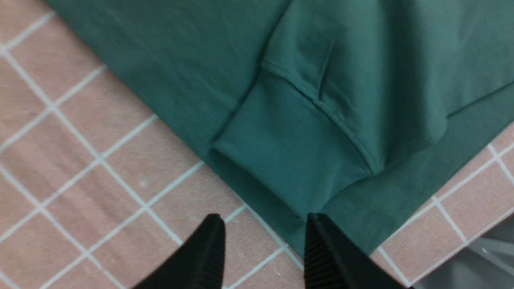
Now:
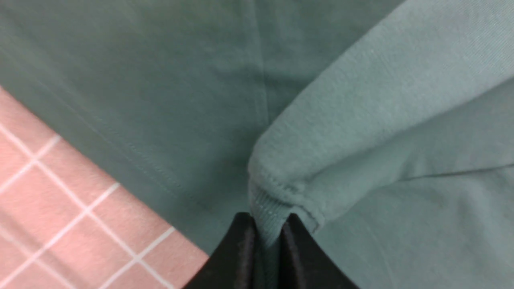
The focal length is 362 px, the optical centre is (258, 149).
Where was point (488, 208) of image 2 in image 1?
out of view
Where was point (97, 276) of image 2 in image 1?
out of view
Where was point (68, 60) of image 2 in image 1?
out of view
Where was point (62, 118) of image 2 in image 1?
out of view
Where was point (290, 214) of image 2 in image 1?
on the gripper
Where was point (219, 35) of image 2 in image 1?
out of view
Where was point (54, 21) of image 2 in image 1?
out of view
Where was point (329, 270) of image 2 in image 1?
on the gripper
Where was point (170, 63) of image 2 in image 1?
out of view
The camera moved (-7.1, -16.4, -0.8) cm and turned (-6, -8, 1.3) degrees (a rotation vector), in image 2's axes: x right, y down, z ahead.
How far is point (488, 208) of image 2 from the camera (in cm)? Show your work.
In image 1: out of view, so can't triangulate
Estimated depth ≈ 19.7 cm
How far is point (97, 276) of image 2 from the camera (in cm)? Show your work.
In image 1: out of view, so can't triangulate
Estimated depth ≈ 20.9 cm
